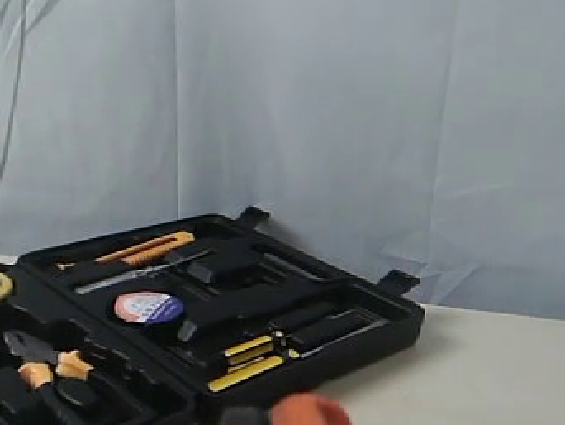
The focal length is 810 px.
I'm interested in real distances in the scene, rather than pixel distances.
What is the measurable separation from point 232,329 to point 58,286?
0.453ft

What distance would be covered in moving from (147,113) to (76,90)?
0.07 metres

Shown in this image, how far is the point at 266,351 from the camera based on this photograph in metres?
0.57

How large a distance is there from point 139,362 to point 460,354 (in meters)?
0.24

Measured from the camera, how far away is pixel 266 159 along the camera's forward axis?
2.473 feet

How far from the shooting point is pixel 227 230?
0.76 metres

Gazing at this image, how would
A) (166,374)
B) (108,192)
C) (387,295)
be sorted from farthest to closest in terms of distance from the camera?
(108,192), (387,295), (166,374)

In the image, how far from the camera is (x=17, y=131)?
783 mm

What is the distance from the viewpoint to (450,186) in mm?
738

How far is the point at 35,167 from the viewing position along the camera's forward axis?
2.596ft

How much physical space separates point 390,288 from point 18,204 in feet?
1.25

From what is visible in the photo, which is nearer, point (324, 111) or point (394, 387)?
point (394, 387)

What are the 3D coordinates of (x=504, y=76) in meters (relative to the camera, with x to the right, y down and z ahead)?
(0.188, -0.114, 0.700)

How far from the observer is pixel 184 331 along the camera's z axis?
0.57 m

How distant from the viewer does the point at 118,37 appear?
0.74m

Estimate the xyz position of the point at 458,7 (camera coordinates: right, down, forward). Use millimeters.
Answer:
(146, -169, 687)

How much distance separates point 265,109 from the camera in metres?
0.74

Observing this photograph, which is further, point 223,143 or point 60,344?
point 223,143

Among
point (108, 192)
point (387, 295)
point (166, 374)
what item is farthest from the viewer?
point (108, 192)

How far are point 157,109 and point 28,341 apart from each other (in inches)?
10.79

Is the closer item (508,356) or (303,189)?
(508,356)

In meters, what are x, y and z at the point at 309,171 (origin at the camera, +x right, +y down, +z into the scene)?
(0.025, -0.038, 0.752)

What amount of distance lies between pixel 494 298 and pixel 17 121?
1.583 feet
